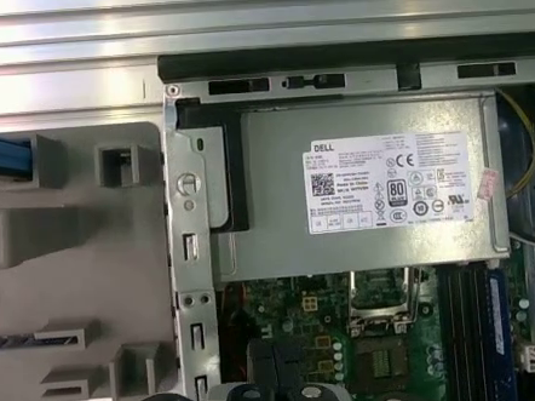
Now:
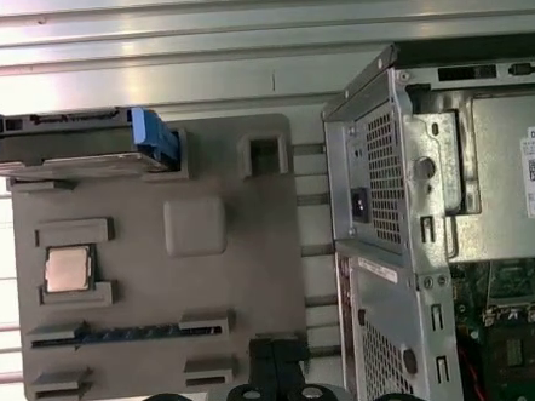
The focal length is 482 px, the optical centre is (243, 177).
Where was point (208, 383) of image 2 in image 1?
[65, 393]
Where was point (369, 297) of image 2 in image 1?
hidden
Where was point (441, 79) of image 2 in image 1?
[211, 93]
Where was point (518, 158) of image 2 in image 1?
[300, 172]
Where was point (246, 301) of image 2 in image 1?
[112, 310]
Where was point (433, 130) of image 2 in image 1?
[198, 145]
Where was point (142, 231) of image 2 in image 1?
hidden
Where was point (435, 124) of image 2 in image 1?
[200, 139]
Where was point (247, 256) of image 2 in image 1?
[113, 265]
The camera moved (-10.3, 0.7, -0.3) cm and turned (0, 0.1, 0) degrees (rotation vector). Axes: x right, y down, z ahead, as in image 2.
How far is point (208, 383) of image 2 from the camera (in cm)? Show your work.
Match in image 1: (65, 393)
Lens distortion: small
Corrected for the turn = (65, 393) rotated by (0, -0.1, 0) degrees = (64, 393)
Parallax in x = 64 - 208 = -144 px
Pixels from centre = 64 - 243 = -179 px
Depth = (focal length * move right - pixels from centre * move ahead) / parallax = (482 * (-10.3) - (-179) * (-0.3)) / (-144) = (-4964.6 - 53.7) / (-144) = -5018.3 / (-144) = 34.8 cm
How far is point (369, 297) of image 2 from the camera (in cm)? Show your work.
Match in image 1: hidden, so can't triangulate
Depth: about 28.1 cm
